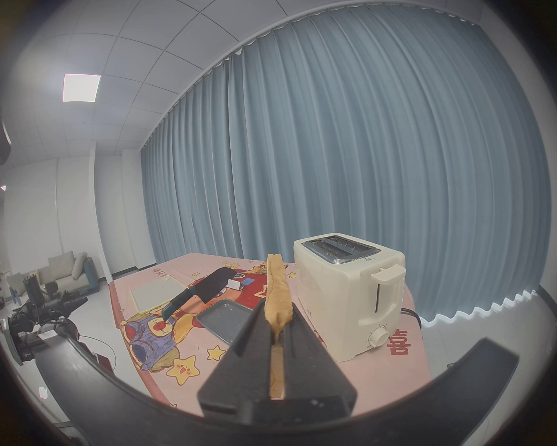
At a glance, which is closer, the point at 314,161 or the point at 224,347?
the point at 224,347

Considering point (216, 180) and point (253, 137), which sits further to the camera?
point (216, 180)

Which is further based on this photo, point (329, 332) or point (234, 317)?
point (234, 317)

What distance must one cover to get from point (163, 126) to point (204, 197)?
183.7 cm

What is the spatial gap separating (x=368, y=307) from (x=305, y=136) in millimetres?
1099

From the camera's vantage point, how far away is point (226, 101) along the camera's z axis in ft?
4.09

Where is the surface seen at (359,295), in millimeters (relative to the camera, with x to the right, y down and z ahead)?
(101, 90, 163)

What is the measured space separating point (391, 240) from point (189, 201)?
2.14 meters

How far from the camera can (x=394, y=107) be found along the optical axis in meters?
0.66

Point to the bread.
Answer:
(278,297)

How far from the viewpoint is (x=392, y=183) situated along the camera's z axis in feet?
2.55

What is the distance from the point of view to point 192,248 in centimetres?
193.5

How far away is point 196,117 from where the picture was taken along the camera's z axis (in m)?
1.51

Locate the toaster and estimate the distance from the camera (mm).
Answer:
[347, 293], 163 mm

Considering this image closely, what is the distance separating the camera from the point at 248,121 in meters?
1.15

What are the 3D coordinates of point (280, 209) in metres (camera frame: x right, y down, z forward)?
(0.017, -0.104, 1.158)

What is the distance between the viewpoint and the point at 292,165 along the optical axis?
1072mm

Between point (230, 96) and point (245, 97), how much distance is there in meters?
0.21

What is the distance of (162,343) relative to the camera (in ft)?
0.73
